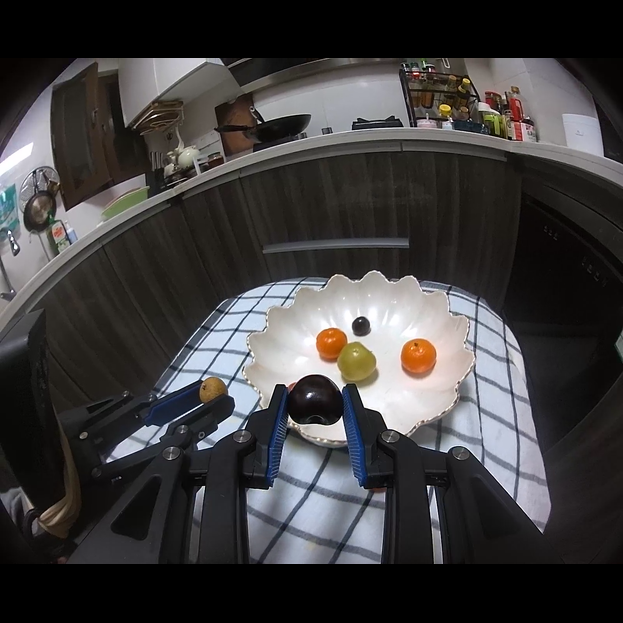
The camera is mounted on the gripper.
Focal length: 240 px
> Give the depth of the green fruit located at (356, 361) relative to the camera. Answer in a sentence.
As far as I can tell, the green fruit located at (356, 361) is 275 millimeters from the camera.
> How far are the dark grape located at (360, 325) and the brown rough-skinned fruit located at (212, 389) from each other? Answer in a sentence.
The segment joining the dark grape located at (360, 325) and the brown rough-skinned fruit located at (212, 389) has a length of 248 millimeters.
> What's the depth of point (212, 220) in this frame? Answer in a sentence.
The distance between the lens and point (212, 220) is 903 millimeters.
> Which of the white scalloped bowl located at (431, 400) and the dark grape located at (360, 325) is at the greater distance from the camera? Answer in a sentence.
Of the white scalloped bowl located at (431, 400) and the dark grape located at (360, 325), the one farther from the camera is the dark grape.
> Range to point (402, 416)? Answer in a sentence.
The camera sees point (402, 416) at a depth of 237 millimeters.
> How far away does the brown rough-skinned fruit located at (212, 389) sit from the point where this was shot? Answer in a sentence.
The z-distance from the camera to the brown rough-skinned fruit located at (212, 389) is 152 millimeters.
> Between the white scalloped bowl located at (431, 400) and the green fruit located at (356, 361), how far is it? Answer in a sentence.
The 3D distance between the green fruit located at (356, 361) and the white scalloped bowl located at (431, 400) comes to 99 millimeters.
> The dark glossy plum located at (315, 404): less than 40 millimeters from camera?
no
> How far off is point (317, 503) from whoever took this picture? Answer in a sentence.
Point (317, 503) lies at roughly 194 millimeters from the camera.
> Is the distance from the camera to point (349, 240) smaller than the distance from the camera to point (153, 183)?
yes
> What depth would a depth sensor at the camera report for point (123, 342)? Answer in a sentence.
As far as I can tell, point (123, 342) is 708 millimeters from the camera.
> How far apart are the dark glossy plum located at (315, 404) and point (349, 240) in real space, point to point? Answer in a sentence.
The distance from the dark glossy plum located at (315, 404) to point (349, 240) is 801 millimeters.
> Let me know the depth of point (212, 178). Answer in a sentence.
The range from the camera to point (212, 178) is 746 millimeters.
